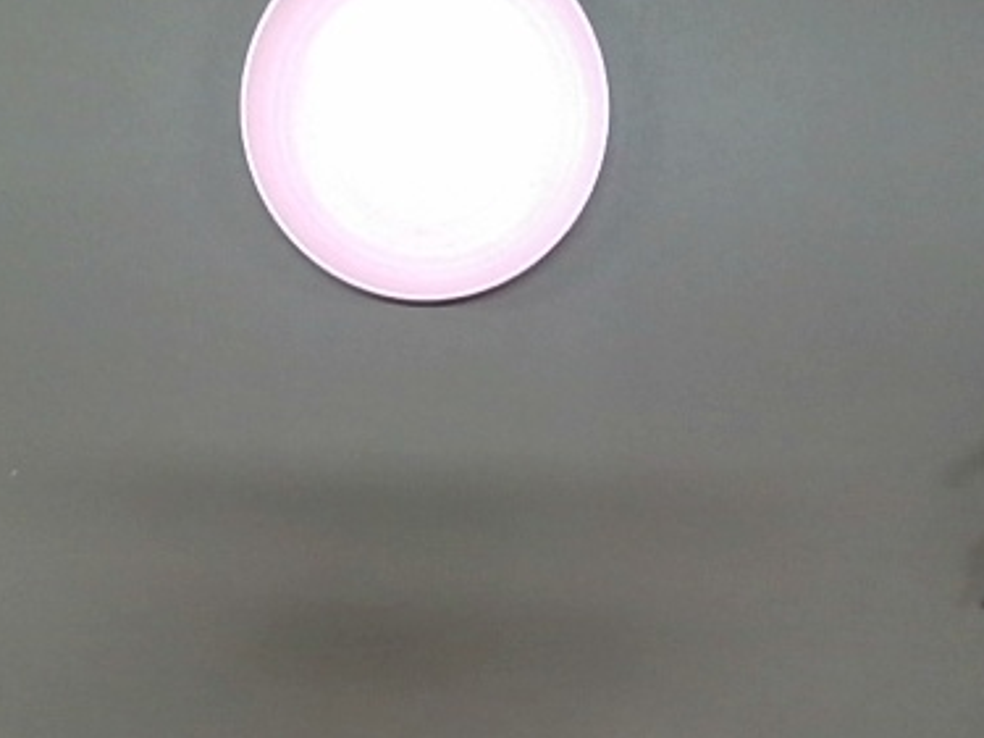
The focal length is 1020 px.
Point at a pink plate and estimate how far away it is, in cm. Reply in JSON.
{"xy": [426, 87], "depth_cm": 55.2}
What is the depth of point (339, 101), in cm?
55.4
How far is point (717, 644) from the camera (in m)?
0.624
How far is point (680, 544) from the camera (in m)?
0.611
